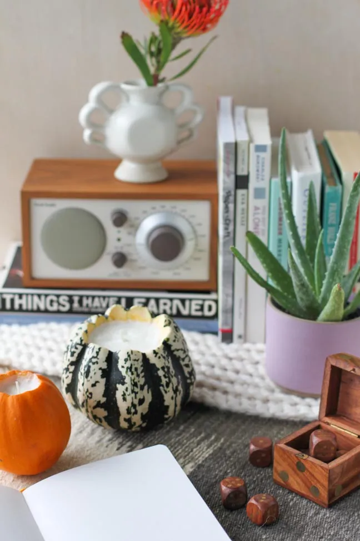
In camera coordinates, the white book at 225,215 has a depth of 113.2 cm.
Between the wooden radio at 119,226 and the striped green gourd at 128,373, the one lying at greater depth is the wooden radio.
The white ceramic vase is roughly 12.5 cm across.
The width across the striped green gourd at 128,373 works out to 11.7 cm.
